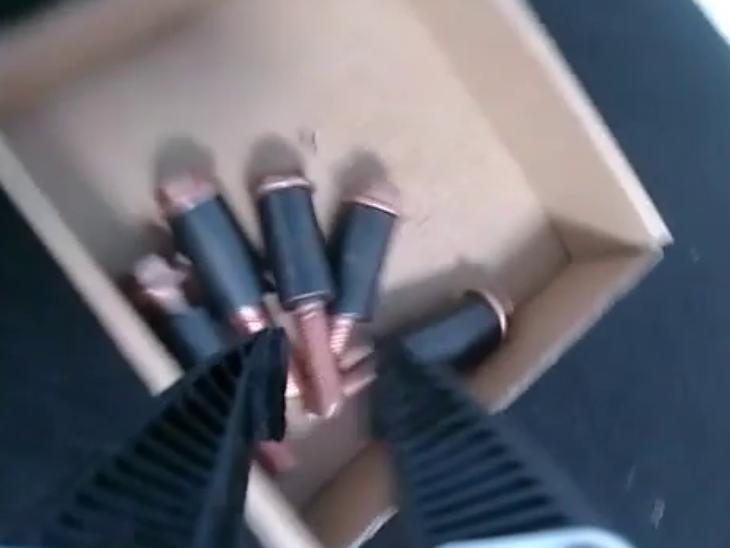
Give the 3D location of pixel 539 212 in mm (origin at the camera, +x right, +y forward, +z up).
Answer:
(69, 287, 25)

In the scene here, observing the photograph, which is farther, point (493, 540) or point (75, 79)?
point (75, 79)

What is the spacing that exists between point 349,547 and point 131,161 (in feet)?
0.444

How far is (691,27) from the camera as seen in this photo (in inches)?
13.44

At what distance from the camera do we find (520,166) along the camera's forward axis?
11.03 inches

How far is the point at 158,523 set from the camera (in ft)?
0.282

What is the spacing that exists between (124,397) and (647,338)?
0.696 feet

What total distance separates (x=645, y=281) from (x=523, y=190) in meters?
0.073

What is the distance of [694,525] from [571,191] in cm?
15.2

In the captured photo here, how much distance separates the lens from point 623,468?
300 mm

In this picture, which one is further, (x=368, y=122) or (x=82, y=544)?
(x=368, y=122)

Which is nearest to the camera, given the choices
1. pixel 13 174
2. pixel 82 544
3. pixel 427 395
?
pixel 82 544

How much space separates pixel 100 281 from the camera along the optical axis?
7.64 inches

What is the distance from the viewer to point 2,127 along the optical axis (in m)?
0.213

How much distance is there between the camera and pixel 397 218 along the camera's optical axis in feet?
0.858

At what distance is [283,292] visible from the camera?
0.778ft

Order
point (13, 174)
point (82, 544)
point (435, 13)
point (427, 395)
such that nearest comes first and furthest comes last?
point (82, 544), point (427, 395), point (13, 174), point (435, 13)

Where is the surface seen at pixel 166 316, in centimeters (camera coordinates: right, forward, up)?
(-6.2, 22.4, -1.3)

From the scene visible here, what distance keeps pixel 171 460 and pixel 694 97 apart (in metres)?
0.317

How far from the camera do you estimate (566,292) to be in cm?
27.7

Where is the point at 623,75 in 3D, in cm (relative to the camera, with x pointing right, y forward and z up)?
(11.3, 31.8, 8.8)

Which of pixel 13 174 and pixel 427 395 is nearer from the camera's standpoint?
pixel 427 395

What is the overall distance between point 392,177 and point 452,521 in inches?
7.41
